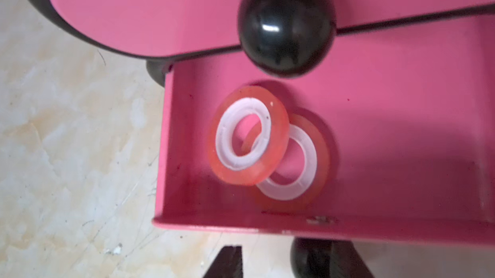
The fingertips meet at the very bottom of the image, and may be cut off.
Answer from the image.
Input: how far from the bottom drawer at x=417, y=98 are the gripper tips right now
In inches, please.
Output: 4.1 inches.
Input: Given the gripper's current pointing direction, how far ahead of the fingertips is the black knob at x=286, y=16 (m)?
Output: 0.015 metres.
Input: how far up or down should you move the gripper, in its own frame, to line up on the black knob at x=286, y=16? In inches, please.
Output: 3.0 inches up.
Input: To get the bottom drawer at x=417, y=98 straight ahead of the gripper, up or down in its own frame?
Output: Up.
